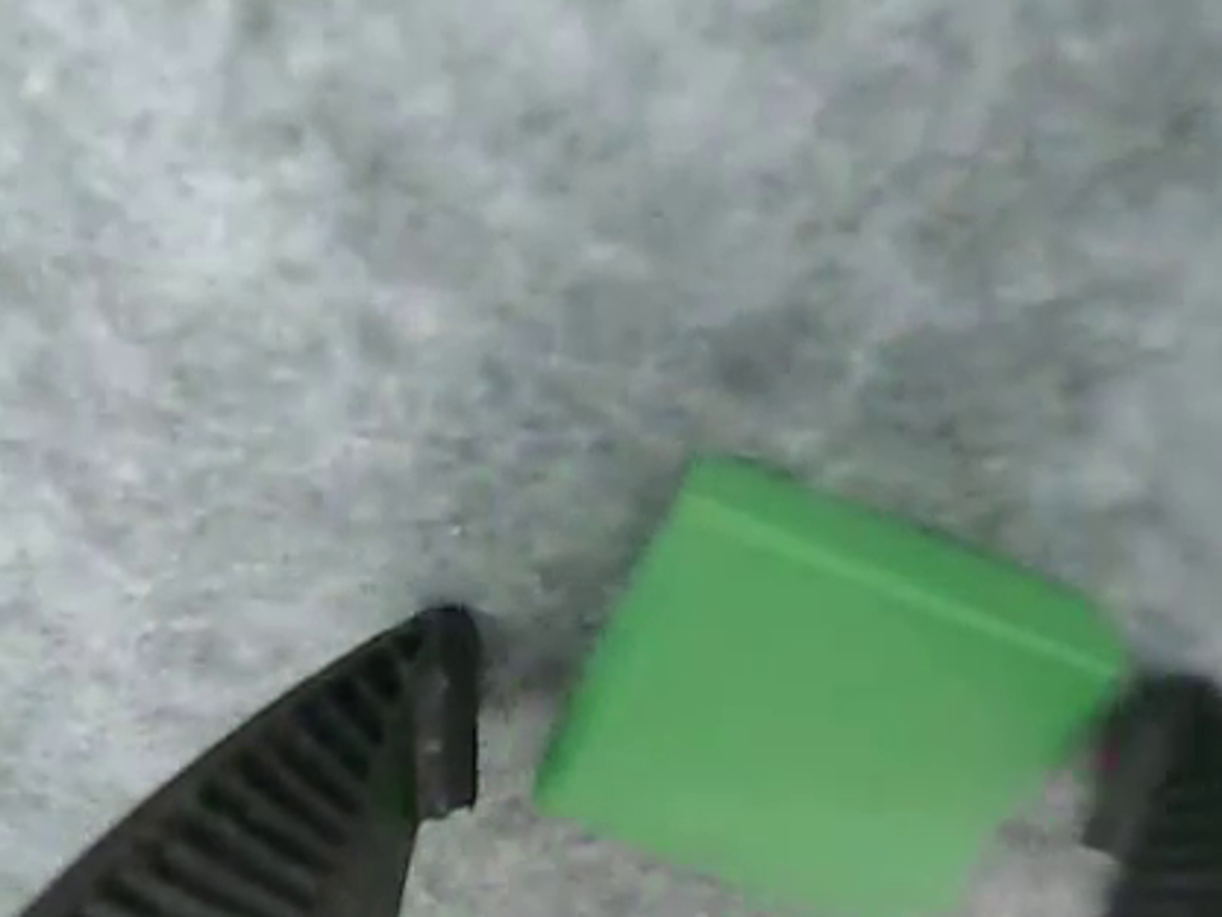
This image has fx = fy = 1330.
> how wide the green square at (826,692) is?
~35 mm
